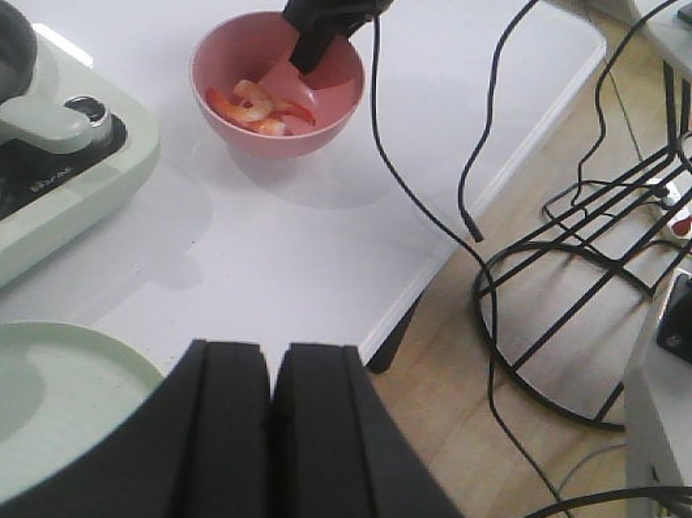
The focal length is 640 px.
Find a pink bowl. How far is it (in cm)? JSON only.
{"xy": [250, 47], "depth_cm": 53.0}
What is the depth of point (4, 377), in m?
0.37
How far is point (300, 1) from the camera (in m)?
0.46
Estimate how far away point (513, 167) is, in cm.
56.2
